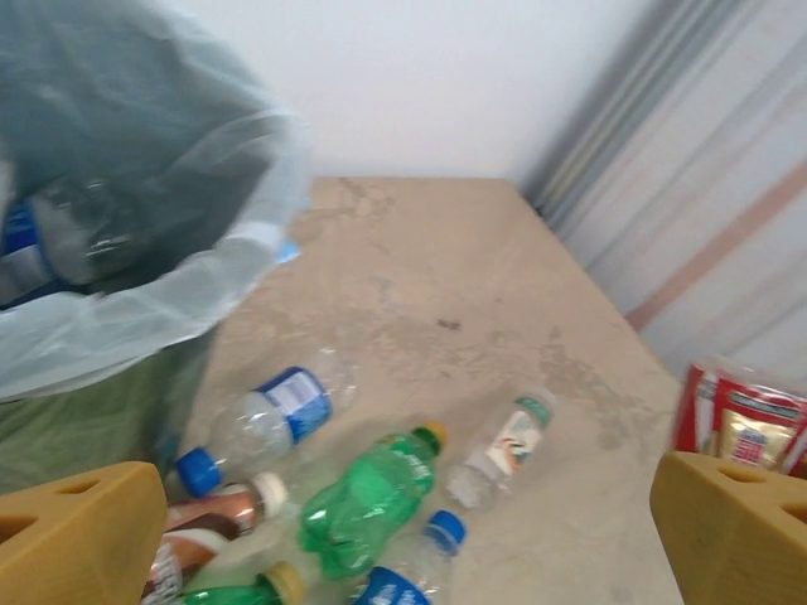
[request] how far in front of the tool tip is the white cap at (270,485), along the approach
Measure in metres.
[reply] About 0.187 metres, forward only.
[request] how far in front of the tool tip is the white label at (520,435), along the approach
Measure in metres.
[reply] About 0.266 metres, forward only.
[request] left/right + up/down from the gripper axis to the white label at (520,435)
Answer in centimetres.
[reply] It's 10.4 centimetres right and 22.4 centimetres down in the gripper's frame.
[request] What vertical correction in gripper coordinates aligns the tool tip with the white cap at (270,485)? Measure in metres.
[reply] The up/down move of the end effector in its own frame that lines it up with the white cap at (270,485) is 0.202 metres down.
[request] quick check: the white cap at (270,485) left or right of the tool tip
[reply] It's left for the white cap at (270,485).
